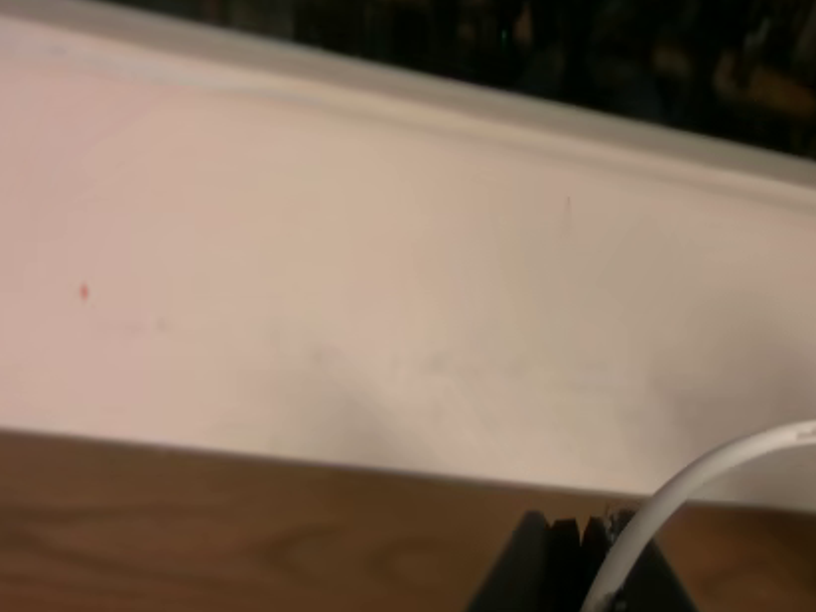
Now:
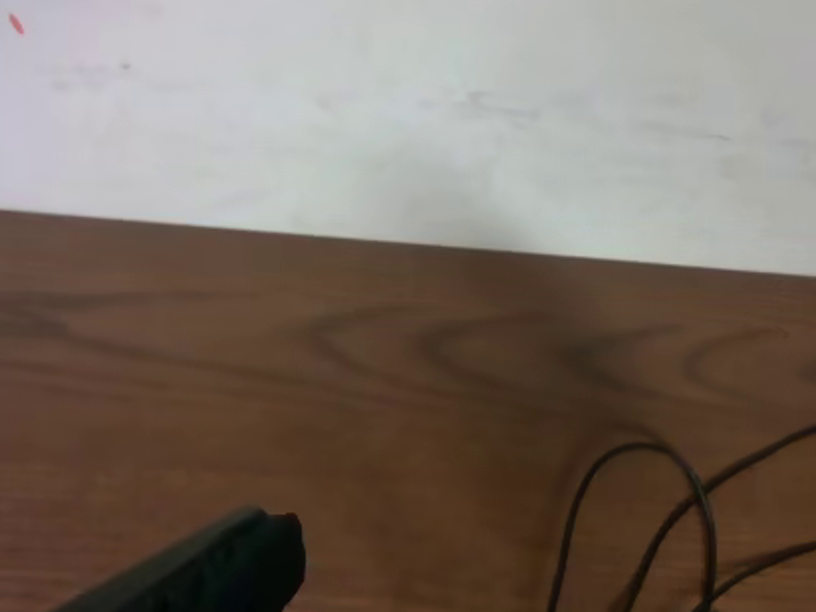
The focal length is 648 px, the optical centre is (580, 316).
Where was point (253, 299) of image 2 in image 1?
[221, 514]
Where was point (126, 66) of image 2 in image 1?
[161, 323]
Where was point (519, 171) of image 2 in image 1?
[463, 413]
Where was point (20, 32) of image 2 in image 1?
[85, 297]
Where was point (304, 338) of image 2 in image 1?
[264, 552]
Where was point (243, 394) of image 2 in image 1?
[203, 603]
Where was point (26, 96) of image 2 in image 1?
[68, 341]
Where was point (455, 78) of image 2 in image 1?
[422, 344]
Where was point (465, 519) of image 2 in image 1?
out of view
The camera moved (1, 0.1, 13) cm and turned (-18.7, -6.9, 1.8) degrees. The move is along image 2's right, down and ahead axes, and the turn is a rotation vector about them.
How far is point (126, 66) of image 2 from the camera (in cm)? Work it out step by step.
Same point in image 1: (161, 323)
Lens distortion: small
Corrected for the turn = (161, 323) rotated by (18.7, 6.9, -1.8) degrees = (245, 123)
Disparity in x = 245 - 126 = 119 px
Pixels from centre = 245 - 580 = -335 px
Depth = (focal length * move right - pixels from centre * move ahead) / disparity = (648 * 1 - (-335) * 13) / 119 = (648 - (-4355)) / 119 = 5003 / 119 = 42.0 cm
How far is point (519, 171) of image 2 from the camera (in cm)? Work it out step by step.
Same point in image 1: (463, 413)
Lens distortion: small
Corrected for the turn = (463, 413) rotated by (18.7, 6.9, -1.8) degrees = (542, 202)
Disparity in y = 202 - 171 = 31 px
Pixels from centre = 202 - 316 = -114 px
Depth = (focal length * move down - pixels from centre * move ahead) / disparity = (648 * 0.1 - (-114) * 13) / 31 = (64.8 - (-1482)) / 31 = 1546.8 / 31 = 49.9 cm
